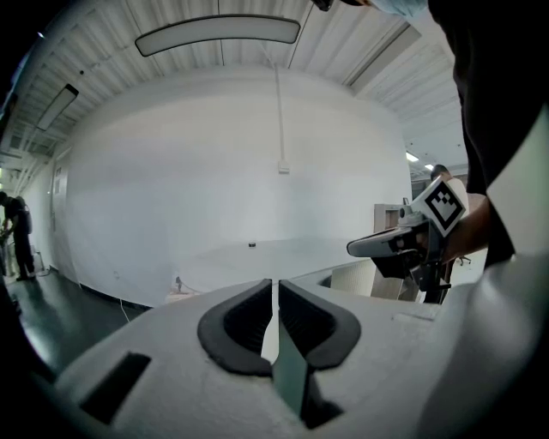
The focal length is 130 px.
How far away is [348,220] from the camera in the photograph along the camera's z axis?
3.782ft

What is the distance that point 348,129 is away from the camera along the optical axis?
1.139 metres

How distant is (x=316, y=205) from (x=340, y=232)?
1.177ft

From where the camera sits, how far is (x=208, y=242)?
0.914 meters

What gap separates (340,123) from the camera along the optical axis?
1116 millimetres

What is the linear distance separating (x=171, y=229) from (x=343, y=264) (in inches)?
46.21

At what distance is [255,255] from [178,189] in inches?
30.51

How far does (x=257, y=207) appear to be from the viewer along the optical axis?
3.213 ft

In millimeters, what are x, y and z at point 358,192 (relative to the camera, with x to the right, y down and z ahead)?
(860, -257, 1172)

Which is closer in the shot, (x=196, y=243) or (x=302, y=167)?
(x=196, y=243)

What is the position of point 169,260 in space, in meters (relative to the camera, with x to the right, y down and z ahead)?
(-0.852, 0.346, 0.853)

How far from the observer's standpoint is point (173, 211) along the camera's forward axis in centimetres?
85.2

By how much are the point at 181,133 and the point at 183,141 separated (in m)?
0.083

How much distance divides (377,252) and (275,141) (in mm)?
1088

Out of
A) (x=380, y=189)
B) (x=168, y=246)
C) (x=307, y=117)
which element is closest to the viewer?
(x=168, y=246)

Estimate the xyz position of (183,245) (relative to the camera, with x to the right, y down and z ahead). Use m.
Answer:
(-0.712, 0.219, 0.876)

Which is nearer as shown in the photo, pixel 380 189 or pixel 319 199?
pixel 319 199

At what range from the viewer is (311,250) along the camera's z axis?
0.754m

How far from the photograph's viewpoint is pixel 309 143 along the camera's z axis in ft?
3.436

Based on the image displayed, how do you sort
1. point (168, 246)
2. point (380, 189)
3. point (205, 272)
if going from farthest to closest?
point (380, 189) > point (168, 246) > point (205, 272)

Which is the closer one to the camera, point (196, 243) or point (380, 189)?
point (196, 243)

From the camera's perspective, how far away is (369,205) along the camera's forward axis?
1.207 m

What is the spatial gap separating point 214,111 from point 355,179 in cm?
147.0
